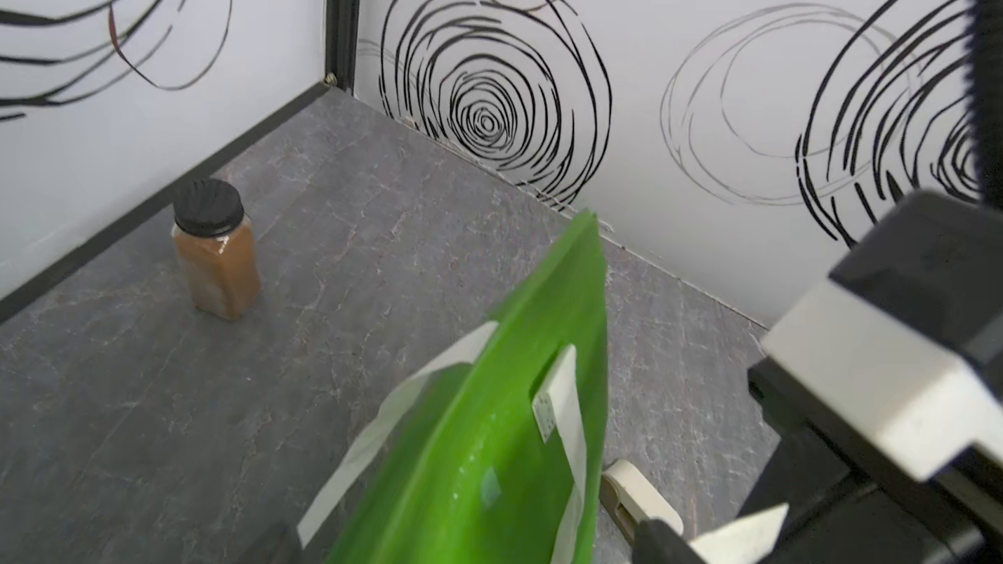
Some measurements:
Question: Okay, and how long is the brown jar, in inches?
Answer: Looks like 4.3 inches.

